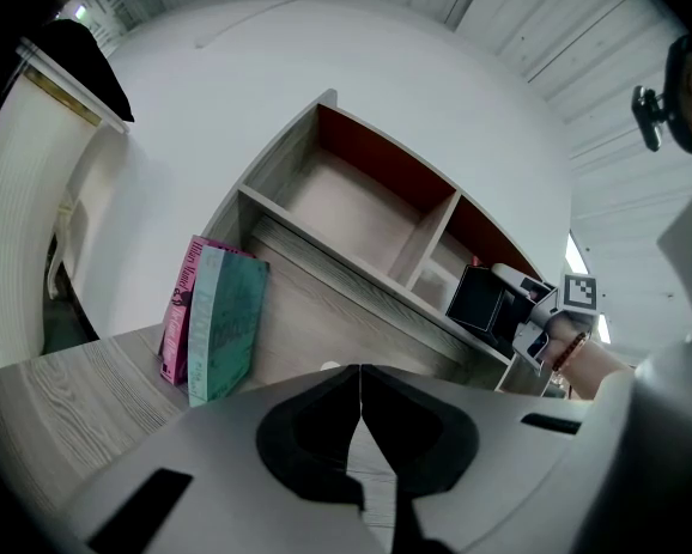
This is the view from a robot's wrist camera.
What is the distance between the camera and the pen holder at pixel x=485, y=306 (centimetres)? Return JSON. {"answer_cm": 24.7}
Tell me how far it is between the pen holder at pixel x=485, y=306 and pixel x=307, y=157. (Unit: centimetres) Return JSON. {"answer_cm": 46.7}
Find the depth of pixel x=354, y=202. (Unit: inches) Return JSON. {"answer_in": 15.2}
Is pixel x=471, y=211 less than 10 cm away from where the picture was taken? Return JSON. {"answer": false}
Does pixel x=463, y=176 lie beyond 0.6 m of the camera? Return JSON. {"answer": false}
